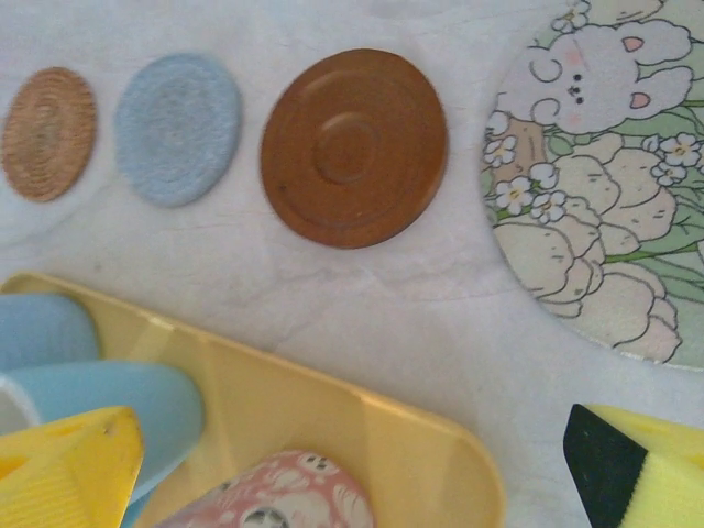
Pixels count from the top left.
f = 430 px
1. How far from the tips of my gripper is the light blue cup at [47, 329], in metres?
0.265 meters
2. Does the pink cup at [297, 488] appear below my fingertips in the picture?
yes
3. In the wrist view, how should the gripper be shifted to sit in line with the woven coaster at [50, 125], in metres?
0.237 meters left and 0.022 meters up
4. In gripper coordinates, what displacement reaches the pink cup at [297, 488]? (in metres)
0.024 meters left, 0.102 meters down and 0.060 meters forward
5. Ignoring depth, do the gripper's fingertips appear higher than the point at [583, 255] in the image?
no
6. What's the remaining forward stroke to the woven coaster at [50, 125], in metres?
0.283 meters
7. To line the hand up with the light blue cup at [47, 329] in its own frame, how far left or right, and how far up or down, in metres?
0.194 meters left and 0.085 meters down
